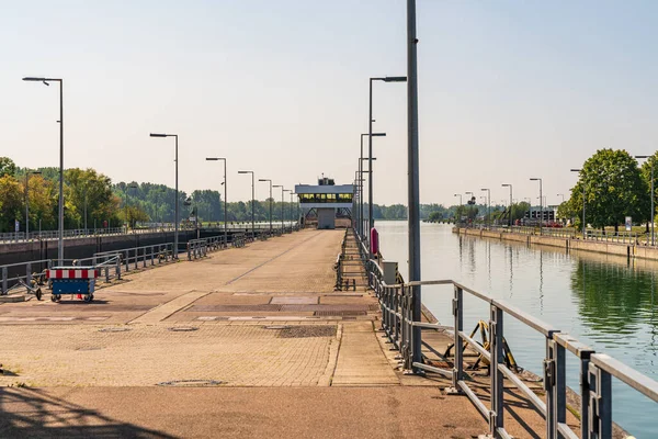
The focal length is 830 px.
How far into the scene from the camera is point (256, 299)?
82.2ft

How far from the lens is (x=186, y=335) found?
16531 millimetres

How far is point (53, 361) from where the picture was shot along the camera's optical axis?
12.6 metres

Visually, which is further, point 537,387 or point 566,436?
point 537,387

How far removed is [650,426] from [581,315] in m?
20.6

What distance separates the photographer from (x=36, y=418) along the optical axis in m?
8.33

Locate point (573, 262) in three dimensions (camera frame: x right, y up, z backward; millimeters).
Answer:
(21298, -3781, -72562)

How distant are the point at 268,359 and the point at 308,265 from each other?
30.4m

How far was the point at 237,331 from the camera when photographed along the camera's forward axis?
56.5ft

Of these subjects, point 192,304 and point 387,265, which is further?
point 192,304

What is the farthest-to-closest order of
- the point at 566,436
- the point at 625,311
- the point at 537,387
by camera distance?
the point at 625,311, the point at 537,387, the point at 566,436

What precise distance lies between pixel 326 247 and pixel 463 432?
60.3 metres

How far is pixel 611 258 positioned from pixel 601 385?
75115 millimetres

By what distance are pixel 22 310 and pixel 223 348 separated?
947 centimetres

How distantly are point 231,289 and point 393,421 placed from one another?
20865 millimetres

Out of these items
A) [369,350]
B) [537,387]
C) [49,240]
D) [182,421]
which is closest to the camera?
[182,421]

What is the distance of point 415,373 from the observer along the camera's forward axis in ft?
36.7

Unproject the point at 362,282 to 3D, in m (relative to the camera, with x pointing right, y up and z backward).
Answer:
(1.29, -2.43, -32.03)

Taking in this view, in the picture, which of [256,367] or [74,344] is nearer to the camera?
[256,367]

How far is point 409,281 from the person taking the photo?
12.4m

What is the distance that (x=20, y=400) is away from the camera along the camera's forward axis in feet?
30.5

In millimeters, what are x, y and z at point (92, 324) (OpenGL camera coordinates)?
(-5286, -2342, -18594)

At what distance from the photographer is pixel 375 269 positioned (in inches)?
1038
